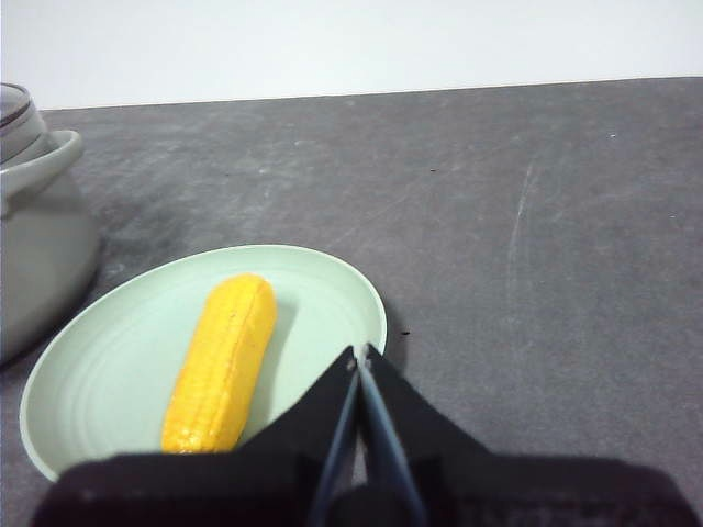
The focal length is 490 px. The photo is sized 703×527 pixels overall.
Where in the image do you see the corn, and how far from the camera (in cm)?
[222,360], 25.2 cm

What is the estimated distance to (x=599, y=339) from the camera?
292 mm

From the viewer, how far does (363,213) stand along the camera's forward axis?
452 millimetres

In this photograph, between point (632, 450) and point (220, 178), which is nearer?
point (632, 450)

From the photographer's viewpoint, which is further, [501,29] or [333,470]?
[501,29]

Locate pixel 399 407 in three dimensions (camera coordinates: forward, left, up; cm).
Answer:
(9.4, -0.7, -2.8)

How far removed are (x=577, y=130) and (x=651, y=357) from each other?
1.172 feet

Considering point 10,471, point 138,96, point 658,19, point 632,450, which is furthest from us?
point 138,96

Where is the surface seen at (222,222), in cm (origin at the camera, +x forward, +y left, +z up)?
(46.4, 12.9, 3.7)

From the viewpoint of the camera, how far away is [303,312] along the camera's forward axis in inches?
13.06

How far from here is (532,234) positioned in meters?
0.393

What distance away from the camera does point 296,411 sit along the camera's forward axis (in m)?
0.092

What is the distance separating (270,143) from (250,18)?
0.240 meters

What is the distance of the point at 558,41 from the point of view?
687 millimetres

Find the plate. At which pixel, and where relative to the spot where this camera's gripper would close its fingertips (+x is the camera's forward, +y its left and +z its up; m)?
(100, 351), offset (0.176, 0.162, -0.030)

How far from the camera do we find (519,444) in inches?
9.51

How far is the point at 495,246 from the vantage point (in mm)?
385

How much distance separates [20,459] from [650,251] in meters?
0.417

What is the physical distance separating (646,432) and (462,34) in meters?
0.613
